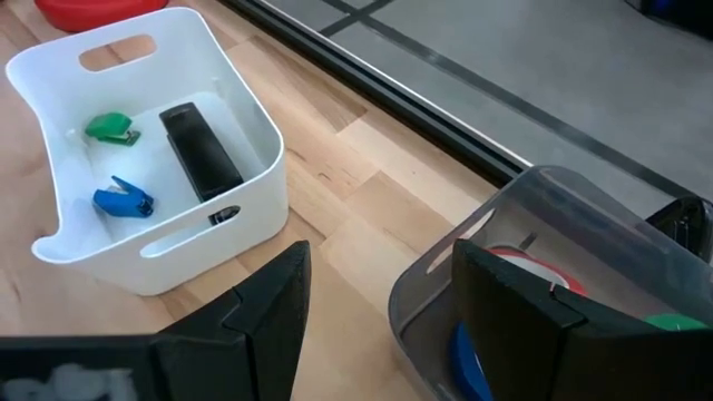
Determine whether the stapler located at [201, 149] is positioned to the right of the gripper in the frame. No
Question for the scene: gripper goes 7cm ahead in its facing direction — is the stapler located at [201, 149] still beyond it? Yes
